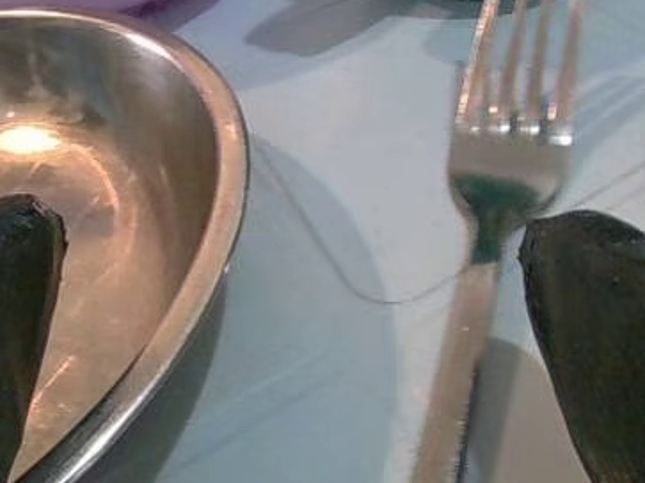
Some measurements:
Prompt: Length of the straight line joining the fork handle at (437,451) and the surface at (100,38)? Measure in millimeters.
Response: 114 millimeters

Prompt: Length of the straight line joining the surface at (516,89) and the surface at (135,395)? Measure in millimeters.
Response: 121 millimeters

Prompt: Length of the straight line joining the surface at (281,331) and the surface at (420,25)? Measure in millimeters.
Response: 112 millimeters

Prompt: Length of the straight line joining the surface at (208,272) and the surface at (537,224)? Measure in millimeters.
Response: 47 millimeters

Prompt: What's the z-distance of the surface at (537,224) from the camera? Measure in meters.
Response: 0.103 meters

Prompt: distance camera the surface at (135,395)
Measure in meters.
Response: 0.089 meters

